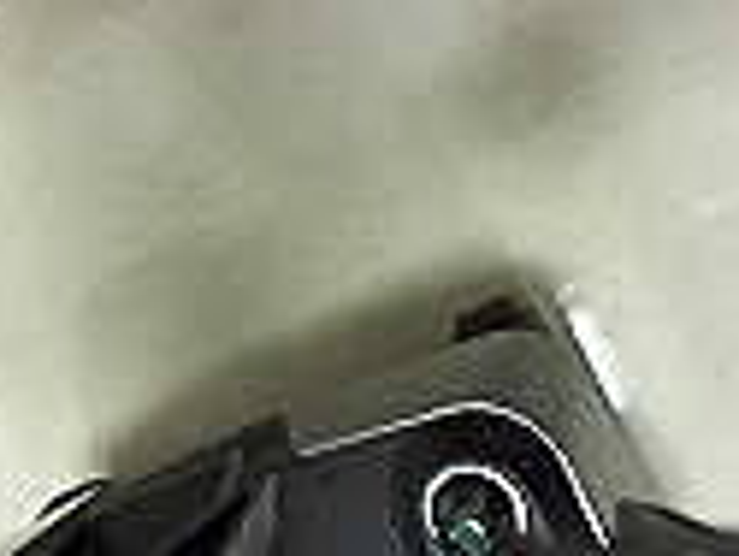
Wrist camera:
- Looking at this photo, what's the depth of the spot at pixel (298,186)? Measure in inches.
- ~24.7in
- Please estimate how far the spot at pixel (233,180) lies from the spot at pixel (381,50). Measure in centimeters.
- ~23.3cm
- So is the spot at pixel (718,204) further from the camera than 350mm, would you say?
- Yep
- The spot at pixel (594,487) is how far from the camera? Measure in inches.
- ~10.6in
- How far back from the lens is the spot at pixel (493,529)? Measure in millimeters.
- ~276mm
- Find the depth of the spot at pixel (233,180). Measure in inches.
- ~25.8in
